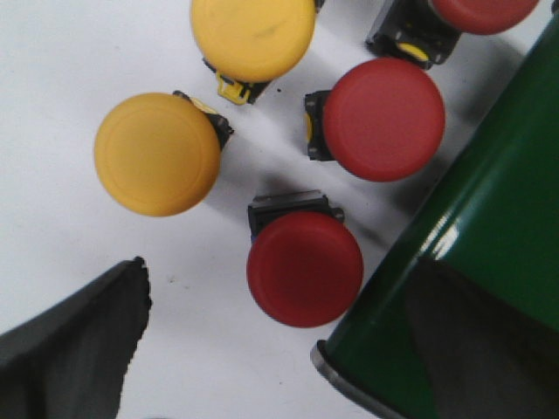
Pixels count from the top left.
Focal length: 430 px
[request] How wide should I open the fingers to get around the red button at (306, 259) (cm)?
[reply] 4 cm
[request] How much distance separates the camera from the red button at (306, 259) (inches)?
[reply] 5 in
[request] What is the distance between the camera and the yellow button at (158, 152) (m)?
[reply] 0.13 m
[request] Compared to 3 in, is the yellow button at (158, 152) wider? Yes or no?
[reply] No
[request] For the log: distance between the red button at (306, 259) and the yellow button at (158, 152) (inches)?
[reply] 2 in
